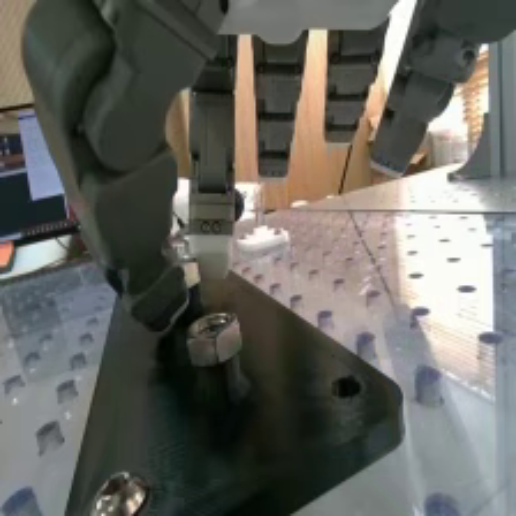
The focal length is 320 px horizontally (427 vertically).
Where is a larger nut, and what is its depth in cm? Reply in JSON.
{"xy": [215, 339], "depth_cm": 7.2}
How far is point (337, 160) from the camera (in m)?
3.148
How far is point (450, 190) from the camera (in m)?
0.362
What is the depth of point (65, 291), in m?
0.292
